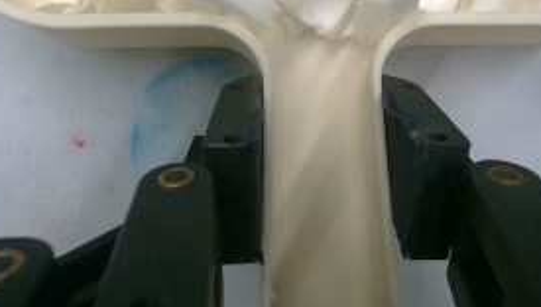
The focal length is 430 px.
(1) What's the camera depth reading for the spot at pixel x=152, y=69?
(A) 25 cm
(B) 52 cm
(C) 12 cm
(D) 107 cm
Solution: (C) 12 cm
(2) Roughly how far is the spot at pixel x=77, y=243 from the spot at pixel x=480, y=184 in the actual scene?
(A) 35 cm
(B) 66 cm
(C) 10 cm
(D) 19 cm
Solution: (C) 10 cm
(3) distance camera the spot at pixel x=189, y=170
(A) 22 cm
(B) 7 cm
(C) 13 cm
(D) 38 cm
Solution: (B) 7 cm
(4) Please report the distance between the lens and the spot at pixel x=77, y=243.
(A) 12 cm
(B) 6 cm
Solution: (A) 12 cm
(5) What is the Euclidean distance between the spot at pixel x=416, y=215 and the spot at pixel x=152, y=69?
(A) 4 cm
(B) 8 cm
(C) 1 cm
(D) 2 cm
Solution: (B) 8 cm
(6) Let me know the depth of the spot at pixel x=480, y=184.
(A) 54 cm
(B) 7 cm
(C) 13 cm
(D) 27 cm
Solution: (B) 7 cm
